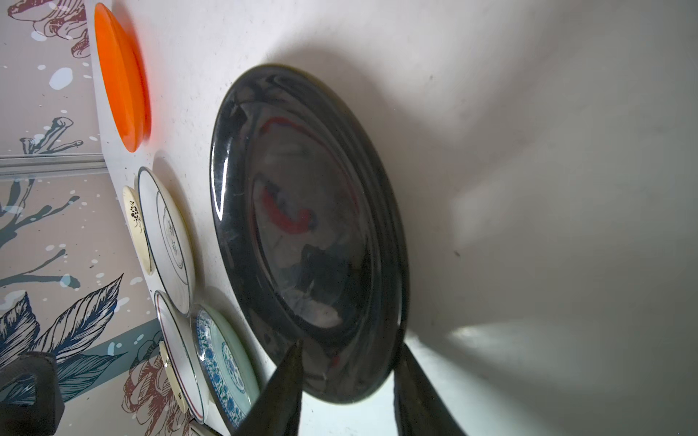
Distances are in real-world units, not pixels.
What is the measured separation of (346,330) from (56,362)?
0.843 m

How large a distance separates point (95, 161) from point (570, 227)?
1041mm

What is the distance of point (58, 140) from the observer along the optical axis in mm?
630

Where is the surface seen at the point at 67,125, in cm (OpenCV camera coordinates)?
(-69.5, -20.7, 60.7)

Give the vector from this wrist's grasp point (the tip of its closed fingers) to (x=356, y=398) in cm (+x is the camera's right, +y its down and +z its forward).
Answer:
(0.4, 2.3, 0.9)

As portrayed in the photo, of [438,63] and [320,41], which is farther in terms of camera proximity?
[320,41]

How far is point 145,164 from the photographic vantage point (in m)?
0.370

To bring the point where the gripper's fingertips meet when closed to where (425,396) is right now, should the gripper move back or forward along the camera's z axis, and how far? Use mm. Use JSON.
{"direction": "back", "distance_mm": 28}

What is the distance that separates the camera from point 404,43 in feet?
0.246

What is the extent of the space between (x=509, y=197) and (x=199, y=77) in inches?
8.27

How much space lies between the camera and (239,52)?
0.450 feet

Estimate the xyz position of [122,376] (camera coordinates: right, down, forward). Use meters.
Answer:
(-0.563, 0.377, 0.612)

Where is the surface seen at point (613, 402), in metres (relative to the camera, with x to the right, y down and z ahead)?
(0.069, 0.045, 0.063)

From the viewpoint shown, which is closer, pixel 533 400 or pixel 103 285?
pixel 533 400

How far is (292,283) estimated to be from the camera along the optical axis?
13.2 cm

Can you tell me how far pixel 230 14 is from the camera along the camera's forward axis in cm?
13.5

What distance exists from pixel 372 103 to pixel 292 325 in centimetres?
11.4

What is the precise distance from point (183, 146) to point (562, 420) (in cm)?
29.9

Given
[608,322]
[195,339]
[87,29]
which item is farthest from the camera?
[87,29]

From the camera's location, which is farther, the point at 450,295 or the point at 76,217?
the point at 76,217

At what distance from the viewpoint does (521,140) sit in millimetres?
62

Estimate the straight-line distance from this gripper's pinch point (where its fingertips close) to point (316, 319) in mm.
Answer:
33

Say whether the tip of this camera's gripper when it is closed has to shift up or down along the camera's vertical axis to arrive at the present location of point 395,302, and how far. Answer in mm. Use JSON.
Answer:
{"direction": "up", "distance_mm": 23}

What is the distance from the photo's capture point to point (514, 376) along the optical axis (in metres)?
0.078

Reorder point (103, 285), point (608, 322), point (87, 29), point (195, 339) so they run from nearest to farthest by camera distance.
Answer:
1. point (608, 322)
2. point (195, 339)
3. point (87, 29)
4. point (103, 285)

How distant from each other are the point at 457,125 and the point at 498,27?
0.022 meters

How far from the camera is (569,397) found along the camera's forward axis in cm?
6.9
